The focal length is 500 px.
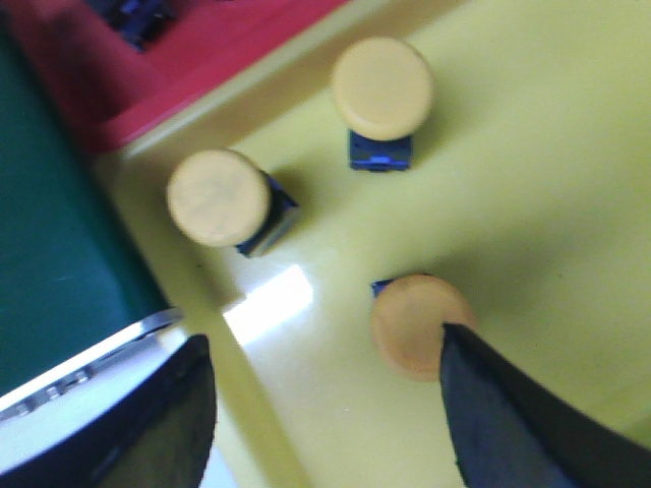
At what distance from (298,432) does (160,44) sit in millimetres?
219

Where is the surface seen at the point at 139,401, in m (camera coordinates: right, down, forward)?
(-0.030, 0.028, 0.084)

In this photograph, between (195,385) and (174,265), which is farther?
(174,265)

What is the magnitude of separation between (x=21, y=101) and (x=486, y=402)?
20.9 cm

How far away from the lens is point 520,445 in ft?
0.246

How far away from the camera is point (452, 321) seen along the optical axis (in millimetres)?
179

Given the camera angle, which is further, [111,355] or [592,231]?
[592,231]

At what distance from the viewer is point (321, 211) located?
263mm

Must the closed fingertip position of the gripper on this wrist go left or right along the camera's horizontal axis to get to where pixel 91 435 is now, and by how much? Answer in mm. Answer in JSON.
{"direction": "left", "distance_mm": 37}

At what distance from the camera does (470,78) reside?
0.261 metres

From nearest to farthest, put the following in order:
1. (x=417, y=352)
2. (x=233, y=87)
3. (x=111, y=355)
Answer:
(x=417, y=352)
(x=111, y=355)
(x=233, y=87)

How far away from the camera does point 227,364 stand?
9.72 inches

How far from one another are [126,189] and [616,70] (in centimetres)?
25.1

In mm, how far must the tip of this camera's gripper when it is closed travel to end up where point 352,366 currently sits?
144

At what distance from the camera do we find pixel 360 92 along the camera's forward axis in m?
0.187

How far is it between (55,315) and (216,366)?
7.4cm

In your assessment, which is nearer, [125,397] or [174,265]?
[125,397]

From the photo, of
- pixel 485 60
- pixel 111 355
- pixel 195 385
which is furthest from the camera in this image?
pixel 485 60

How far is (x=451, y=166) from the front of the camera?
258 millimetres

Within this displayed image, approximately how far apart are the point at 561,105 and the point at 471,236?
0.264 ft

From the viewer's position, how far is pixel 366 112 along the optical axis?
7.35 inches

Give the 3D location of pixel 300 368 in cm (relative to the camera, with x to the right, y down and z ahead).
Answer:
(-1.1, 7.0, 25.8)

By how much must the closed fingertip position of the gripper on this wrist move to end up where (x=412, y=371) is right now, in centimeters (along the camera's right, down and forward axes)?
(2.9, 1.8, 6.3)

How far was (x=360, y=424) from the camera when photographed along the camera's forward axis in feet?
0.830

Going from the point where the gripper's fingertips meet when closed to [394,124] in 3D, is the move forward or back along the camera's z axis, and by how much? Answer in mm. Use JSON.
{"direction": "forward", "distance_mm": 69}

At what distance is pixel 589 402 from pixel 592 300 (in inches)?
1.92

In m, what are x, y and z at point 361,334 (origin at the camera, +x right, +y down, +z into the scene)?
(0.020, 0.053, 0.256)
